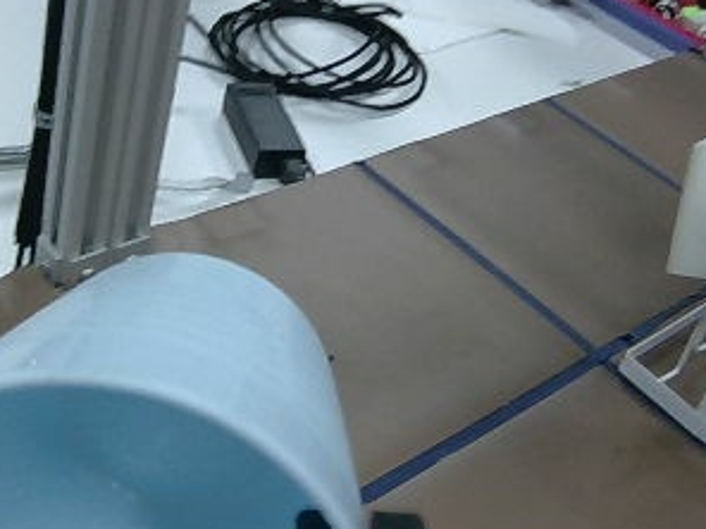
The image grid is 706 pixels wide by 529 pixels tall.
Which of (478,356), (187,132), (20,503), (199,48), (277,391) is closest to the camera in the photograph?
(277,391)

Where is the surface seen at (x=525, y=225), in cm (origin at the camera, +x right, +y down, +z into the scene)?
(12.9, -3.0, 84.0)

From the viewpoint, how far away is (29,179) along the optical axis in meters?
0.640

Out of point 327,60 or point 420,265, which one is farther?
point 327,60

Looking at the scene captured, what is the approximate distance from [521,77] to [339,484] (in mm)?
1079

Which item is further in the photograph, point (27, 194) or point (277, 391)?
point (27, 194)

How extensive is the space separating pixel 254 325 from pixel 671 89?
0.973 metres

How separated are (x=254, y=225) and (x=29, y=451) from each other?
0.575 meters

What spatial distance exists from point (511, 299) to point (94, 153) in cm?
31.2

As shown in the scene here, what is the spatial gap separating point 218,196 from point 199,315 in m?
0.738

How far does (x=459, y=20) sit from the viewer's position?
49.46 inches

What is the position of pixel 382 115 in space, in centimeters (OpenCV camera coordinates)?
(2.9, -14.4, 105.9)

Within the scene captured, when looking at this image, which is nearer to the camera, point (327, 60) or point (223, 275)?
point (223, 275)

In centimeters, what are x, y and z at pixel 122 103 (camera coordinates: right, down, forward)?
(-12.5, -8.8, 59.3)

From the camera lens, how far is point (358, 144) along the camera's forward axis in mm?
1014

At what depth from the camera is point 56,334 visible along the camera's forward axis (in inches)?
6.18

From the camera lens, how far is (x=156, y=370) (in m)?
0.141

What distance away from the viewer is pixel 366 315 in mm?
717

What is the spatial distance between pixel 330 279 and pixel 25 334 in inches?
22.59

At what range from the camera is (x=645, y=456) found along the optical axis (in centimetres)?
68.3

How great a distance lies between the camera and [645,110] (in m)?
1.029

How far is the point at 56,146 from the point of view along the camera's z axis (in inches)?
23.98

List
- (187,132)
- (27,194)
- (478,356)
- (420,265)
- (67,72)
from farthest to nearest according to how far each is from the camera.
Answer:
(187,132) > (420,265) > (478,356) > (27,194) > (67,72)
